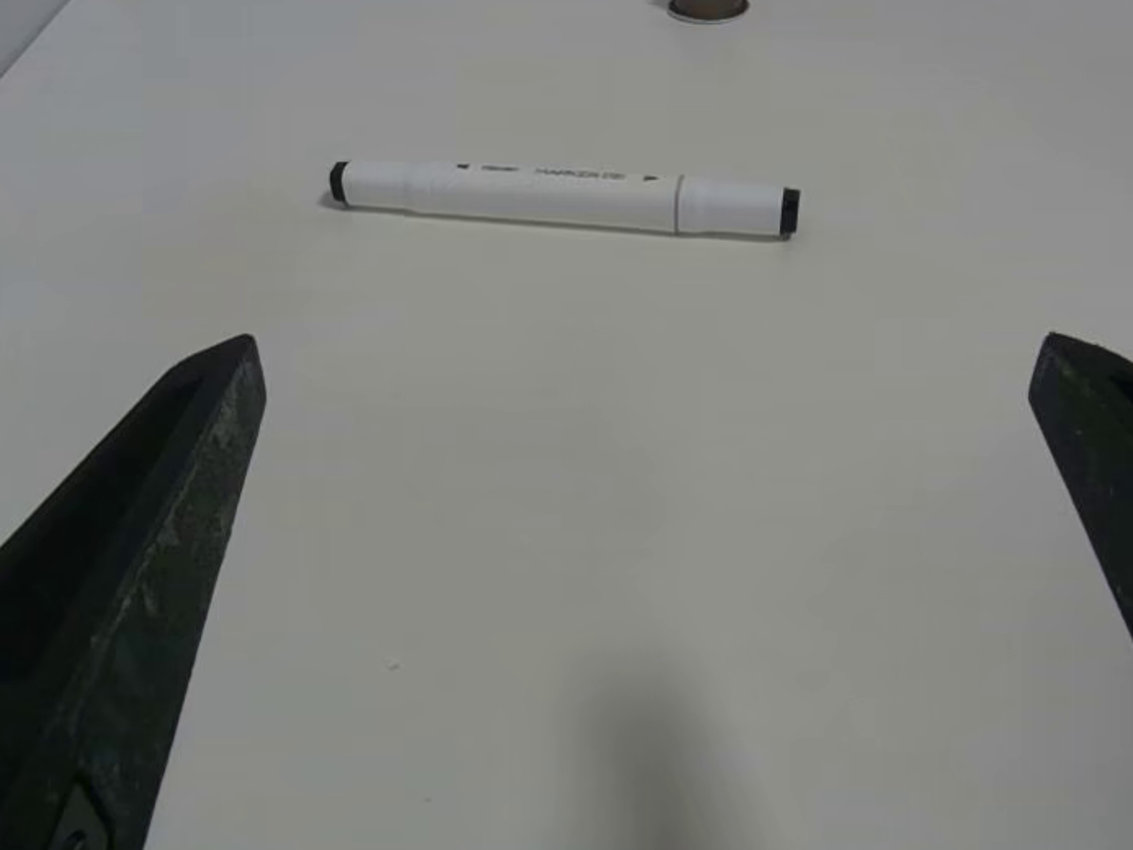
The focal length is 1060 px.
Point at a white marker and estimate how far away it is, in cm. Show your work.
Location: (561, 198)
Edge pixels: (329, 182), (799, 213)
Apparent span = √((799 − 329)² + (213 − 182)²) = 471 px
Actual span ≈ 17.2 cm
Distance = focal length × actual span ÷ apparent span = 1060 × 17.2 ÷ 471 = 38.7 cm
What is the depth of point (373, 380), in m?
0.33
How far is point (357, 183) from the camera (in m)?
0.39
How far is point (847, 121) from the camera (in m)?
0.42
